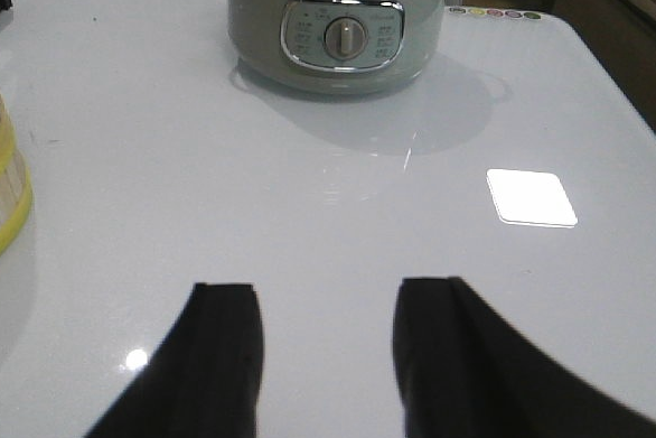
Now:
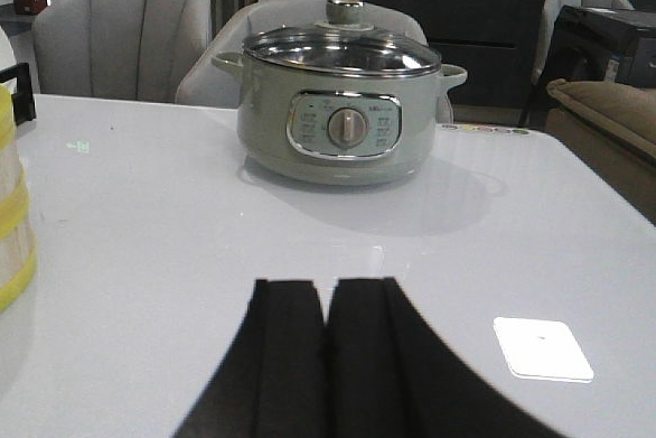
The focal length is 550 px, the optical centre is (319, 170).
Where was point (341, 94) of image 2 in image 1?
[339, 2]
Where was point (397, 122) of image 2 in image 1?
[400, 31]
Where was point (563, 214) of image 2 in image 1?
[566, 123]
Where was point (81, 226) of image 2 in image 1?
[72, 148]
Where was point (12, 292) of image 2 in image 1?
[11, 231]
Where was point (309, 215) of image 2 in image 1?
[305, 131]
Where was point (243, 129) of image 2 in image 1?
[234, 31]
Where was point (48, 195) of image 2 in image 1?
[35, 109]
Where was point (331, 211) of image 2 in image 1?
[328, 124]
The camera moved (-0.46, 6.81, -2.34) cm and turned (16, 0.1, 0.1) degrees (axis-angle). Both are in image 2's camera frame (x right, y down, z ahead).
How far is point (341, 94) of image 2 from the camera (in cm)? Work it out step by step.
In image 1: (339, 2)
Lens distortion: small
Corrected for the turn = (339, 2) rotated by (-16, -0.1, -0.1) degrees = (337, 161)
Shift in y = 161 - 94 = 67 px
Pixels from centre = 161 - 170 = -9 px
Depth = (focal length * move down - pixels from centre * move ahead) / shift = (550 * 6.81 - (-9) * (-2.34)) / 67 = (3745.5 - 21.06) / 67 = 3724.44 / 67 = 55.6 cm
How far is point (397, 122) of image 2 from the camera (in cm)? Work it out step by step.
In image 1: (400, 31)
Lens distortion: small
Corrected for the turn = (400, 31) rotated by (-16, -0.1, -0.1) degrees = (396, 187)
Shift in y = 187 - 122 = 65 px
Pixels from centre = 187 - 170 = 17 px
Depth = (focal length * move down - pixels from centre * move ahead) / shift = (550 * 6.81 - 17 * (-2.34)) / 65 = (3745.5 - (-39.78)) / 65 = 3785.28 / 65 = 58.2 cm
